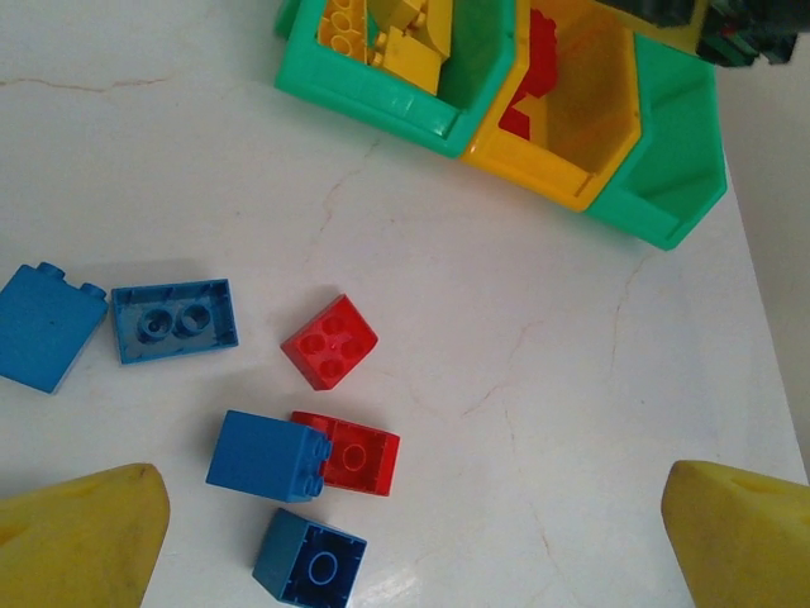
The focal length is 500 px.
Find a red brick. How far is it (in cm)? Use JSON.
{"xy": [361, 456], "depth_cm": 25.2}
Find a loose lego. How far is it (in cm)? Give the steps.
Pixel: (329, 342)
Opposite edges: (301, 371), (364, 319)
Size in pixels = √((364 - 301)² + (371 - 319)²) = 82 px
Physical size ≈ 4.4 cm
Distance from the camera = focal length × physical size / size in pixels = 500 × 4.4 / 82 = 26.8 cm
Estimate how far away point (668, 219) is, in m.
0.416
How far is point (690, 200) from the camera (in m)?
0.424
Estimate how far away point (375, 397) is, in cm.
28.6
